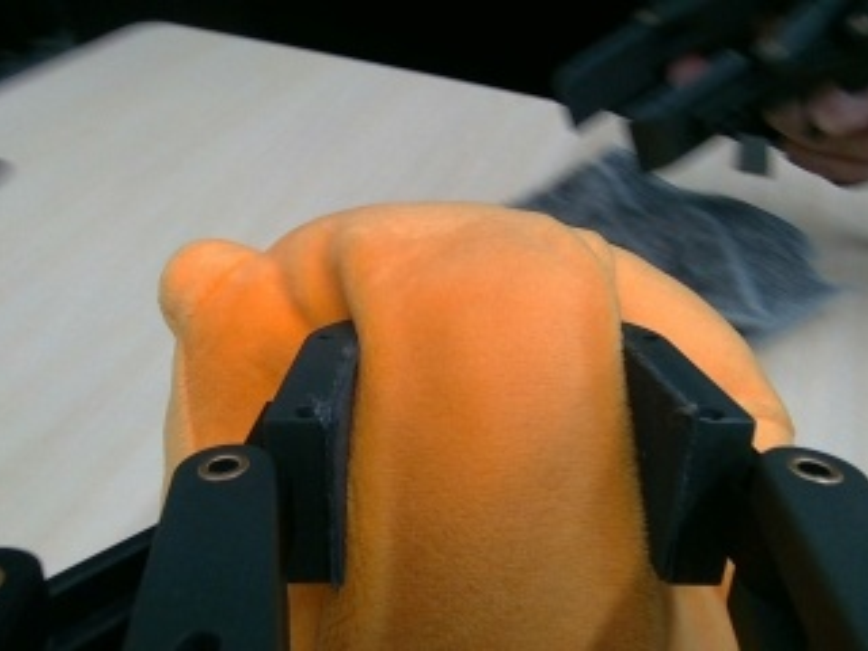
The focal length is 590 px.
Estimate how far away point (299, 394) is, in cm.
7.1
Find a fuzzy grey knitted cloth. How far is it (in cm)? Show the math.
Position in the image: (722, 245)
Opposite edges: (576, 171), (817, 308)
Size in pixels = √((817 - 576)² + (308 - 171)²) = 277 px
Physical size ≈ 13.3 cm
Depth = focal length · physical size / size in pixels = 590 · 13.3 / 277 = 28.3 cm
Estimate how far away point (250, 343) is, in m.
0.101
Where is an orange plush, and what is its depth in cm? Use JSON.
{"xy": [486, 294], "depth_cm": 8.1}
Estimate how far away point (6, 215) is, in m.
0.327
